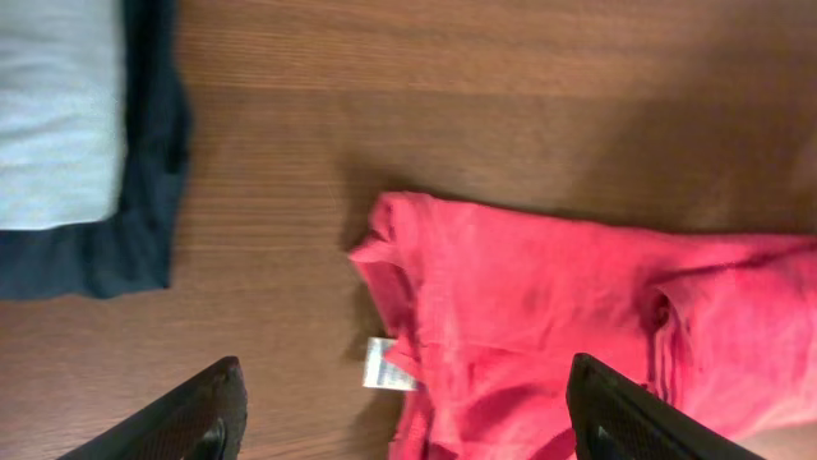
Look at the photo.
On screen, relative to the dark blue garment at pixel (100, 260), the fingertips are lower.
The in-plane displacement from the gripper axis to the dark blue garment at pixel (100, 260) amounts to 167 millimeters to the left and 40 millimeters down.
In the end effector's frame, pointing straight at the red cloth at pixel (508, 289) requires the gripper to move down.
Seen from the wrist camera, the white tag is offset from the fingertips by 17 millimeters to the left.
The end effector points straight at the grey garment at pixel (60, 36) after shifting 140 millimeters to the left and 70 millimeters up.
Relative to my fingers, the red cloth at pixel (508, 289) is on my right.
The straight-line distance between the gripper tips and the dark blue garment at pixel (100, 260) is 210 millimeters.
